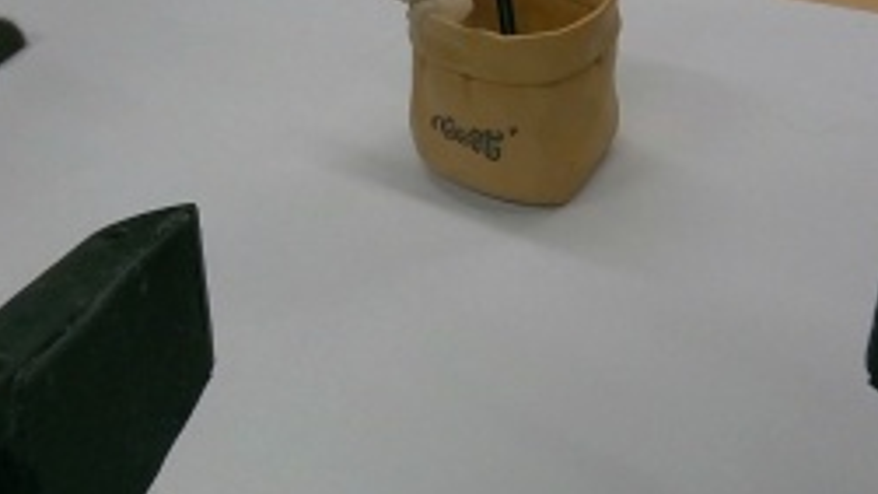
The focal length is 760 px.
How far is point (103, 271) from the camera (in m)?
0.075
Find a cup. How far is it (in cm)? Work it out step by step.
Location: (512, 92)
Edge pixels: (414, 78), (613, 78)
Span in pixels = 613 - 414 = 199 px
Actual span ~ 7.4 cm
Depth = focal length * actual span / span in pixels = 760 * 7.4 / 199 = 28.3 cm
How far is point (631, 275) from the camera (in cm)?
26.7
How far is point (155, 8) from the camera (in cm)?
48.6
